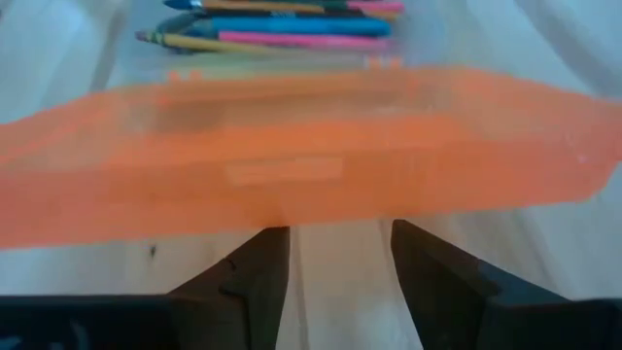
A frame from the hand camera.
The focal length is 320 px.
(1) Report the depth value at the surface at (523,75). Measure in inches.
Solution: Maybe 9.3in.
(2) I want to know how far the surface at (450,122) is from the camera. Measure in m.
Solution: Close to 0.211m.
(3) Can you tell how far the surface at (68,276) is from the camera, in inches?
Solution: Roughly 6.2in.
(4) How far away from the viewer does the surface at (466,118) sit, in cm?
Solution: I'd estimate 21.3cm.
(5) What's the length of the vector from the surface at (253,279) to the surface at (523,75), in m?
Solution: I'd say 0.263m.
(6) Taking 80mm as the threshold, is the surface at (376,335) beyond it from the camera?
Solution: yep
